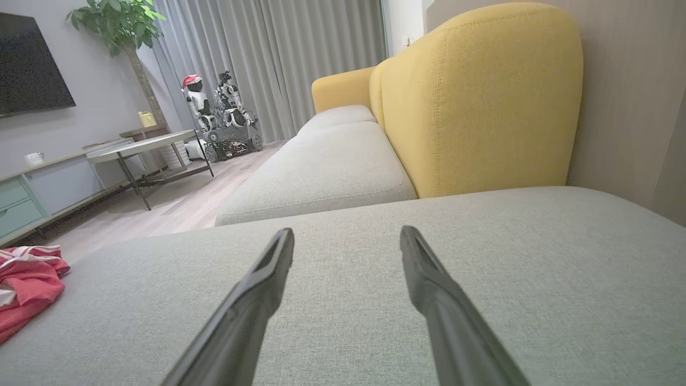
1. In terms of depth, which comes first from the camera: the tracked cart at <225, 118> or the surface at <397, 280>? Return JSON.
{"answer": "surface at <397, 280>"}
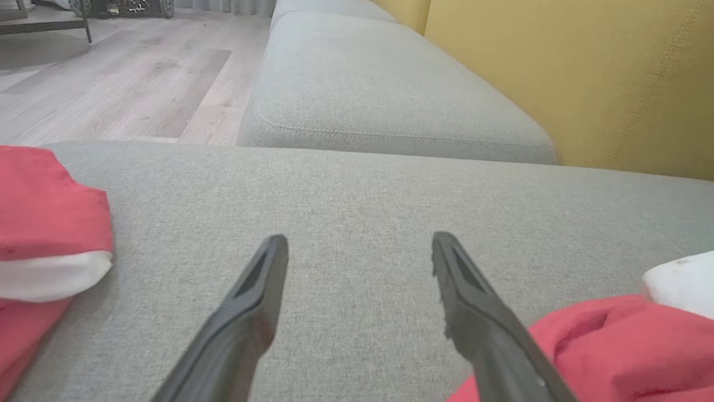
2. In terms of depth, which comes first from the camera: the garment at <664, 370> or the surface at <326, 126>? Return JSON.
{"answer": "garment at <664, 370>"}
